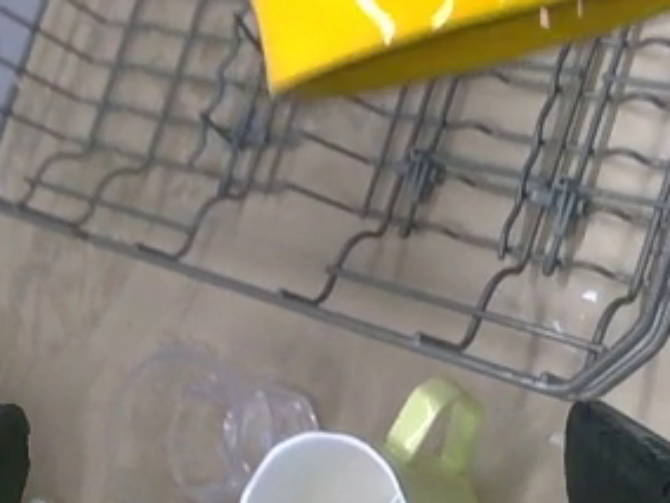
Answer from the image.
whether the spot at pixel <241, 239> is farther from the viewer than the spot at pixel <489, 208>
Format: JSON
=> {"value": true}
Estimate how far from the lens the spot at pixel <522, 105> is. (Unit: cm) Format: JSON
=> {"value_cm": 48.5}
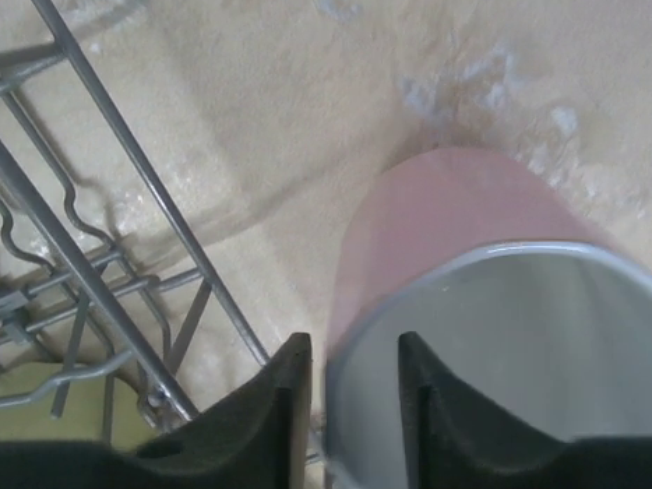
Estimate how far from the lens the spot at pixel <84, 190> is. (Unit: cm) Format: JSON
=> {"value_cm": 21.6}
